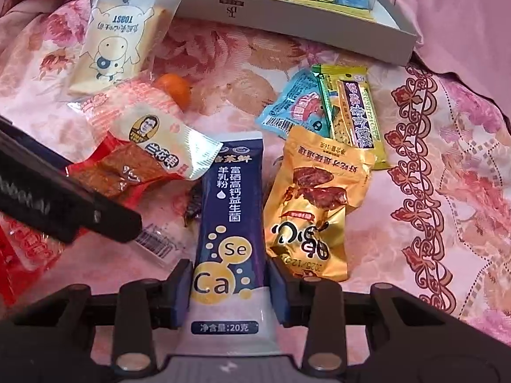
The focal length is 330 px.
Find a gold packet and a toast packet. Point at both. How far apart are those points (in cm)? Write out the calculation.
Gold packet: at (323, 175), depth ≈ 20.0 cm
Toast packet: at (298, 106), depth ≈ 28.4 cm
Difference across the image ≈ 6.7 cm
Depth difference = 28.4 - 20.0 = 8.4 cm
Distance = √(difference across the image² + depth difference²) = √(6.7² + 8.4²) = 10.7 cm
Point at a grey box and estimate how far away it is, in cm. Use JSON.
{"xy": [389, 38], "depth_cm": 25.4}
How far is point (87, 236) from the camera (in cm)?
18.1
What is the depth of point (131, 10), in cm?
26.5
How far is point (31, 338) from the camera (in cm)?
5.6
